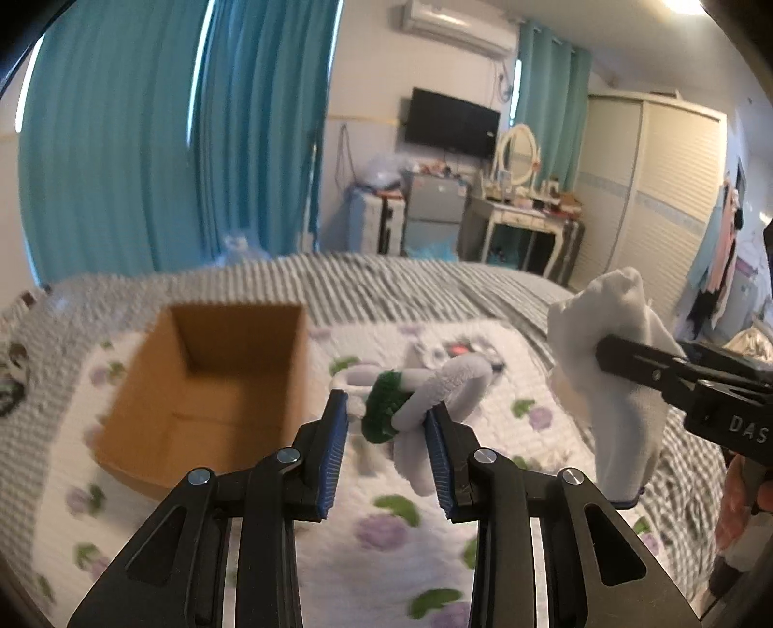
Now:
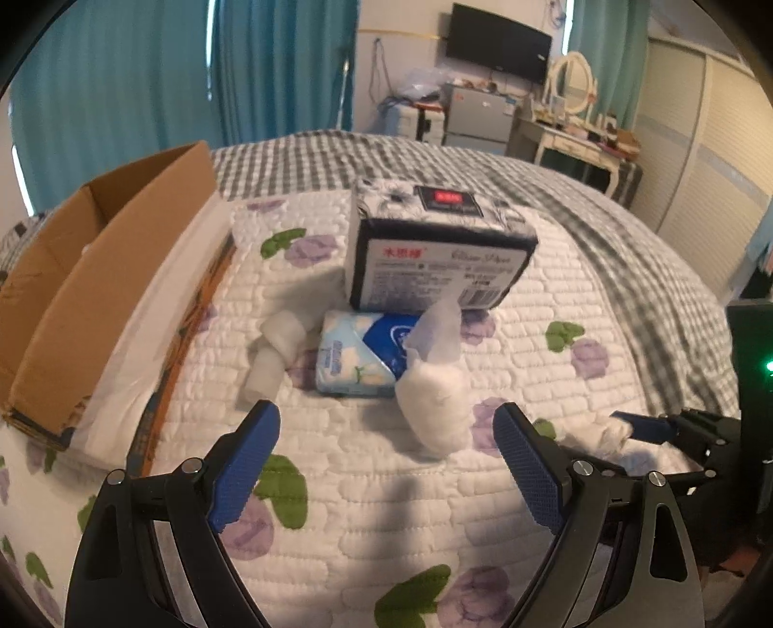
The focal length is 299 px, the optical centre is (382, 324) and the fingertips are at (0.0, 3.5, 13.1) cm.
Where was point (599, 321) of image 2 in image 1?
[544, 393]
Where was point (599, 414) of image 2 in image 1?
[550, 448]
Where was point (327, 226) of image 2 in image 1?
[371, 354]
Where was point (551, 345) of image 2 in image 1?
[515, 415]
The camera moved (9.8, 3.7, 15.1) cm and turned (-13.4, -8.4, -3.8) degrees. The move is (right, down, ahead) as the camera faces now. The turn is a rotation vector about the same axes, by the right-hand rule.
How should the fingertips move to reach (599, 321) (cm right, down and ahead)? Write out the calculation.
Same point in image 1: (544, 393)
Lens distortion: too large to triangulate
Estimated depth ≈ 23.2 cm
Right of the camera ≈ 20.8 cm
Down from the camera ≈ -0.4 cm
From the fingertips = (right, down, depth) - fingertips = (20.8, -0.4, 23.2) - (0.0, 3.5, 13.1) = (20.8, -3.9, 10.1) cm
If I closed now, would that point be between the fingertips? no
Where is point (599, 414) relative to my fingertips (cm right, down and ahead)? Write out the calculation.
Same point in image 1: (550, 448)
Lens distortion: too large to triangulate
Estimated depth ≈ 18.0 cm
Right of the camera ≈ 16.9 cm
Down from the camera ≈ 7.0 cm
From the fingertips = (right, down, depth) - fingertips = (16.9, 7.0, 18.0) - (0.0, 3.5, 13.1) = (16.9, 3.5, 4.9) cm
If I closed now, would that point be between the fingertips? no
